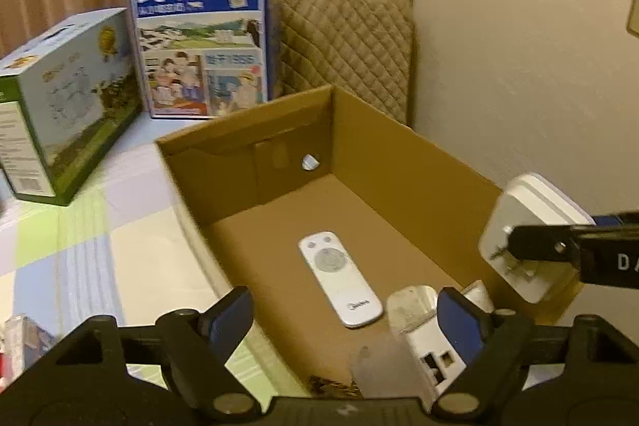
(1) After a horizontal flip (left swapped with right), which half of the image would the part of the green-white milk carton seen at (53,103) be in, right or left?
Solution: right
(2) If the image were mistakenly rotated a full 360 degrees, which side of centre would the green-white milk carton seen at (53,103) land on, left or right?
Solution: left
